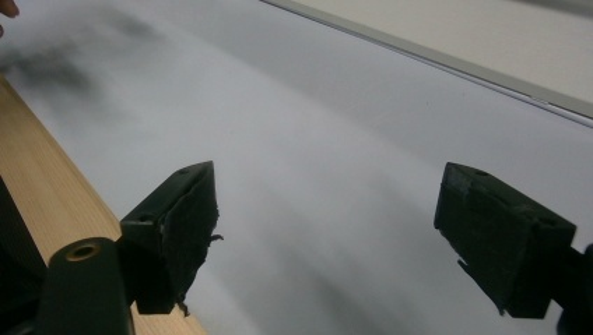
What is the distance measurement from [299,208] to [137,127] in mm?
147

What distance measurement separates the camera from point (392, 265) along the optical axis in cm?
15.2

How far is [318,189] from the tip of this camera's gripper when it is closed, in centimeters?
7.0

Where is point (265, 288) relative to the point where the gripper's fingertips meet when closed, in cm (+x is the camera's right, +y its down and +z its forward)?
(-2.4, 5.5, 4.1)

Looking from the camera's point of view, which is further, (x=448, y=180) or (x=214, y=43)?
(x=214, y=43)

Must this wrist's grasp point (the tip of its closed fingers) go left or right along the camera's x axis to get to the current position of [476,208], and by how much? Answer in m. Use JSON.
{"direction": "right", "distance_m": 0.038}

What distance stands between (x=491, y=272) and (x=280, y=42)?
246mm

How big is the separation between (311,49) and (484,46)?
0.129 meters

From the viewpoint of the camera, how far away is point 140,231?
62 mm

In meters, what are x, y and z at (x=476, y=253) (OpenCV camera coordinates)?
(0.048, 0.023, 0.080)

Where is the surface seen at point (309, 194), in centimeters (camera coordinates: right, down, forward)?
(0.8, 1.6, 18.1)

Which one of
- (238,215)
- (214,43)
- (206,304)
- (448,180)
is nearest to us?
(448,180)

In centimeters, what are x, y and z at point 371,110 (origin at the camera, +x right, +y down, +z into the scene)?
(5.2, -3.9, 21.0)

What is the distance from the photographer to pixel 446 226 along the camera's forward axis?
92 millimetres

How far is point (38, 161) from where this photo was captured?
0.250 metres

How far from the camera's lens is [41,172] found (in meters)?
0.243

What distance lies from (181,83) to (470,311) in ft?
0.832

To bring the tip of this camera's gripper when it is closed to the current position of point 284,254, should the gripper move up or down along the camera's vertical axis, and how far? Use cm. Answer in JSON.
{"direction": "down", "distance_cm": 4.0}

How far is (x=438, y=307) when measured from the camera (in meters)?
0.138

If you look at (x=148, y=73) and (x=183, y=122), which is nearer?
(x=183, y=122)

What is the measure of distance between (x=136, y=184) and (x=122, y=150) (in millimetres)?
38

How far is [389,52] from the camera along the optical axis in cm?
24.2

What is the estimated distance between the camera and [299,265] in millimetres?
158

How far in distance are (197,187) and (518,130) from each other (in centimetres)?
19.6

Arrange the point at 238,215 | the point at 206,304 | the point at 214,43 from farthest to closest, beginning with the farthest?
the point at 214,43
the point at 238,215
the point at 206,304

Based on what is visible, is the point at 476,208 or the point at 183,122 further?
the point at 183,122

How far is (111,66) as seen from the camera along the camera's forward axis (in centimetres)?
28.5
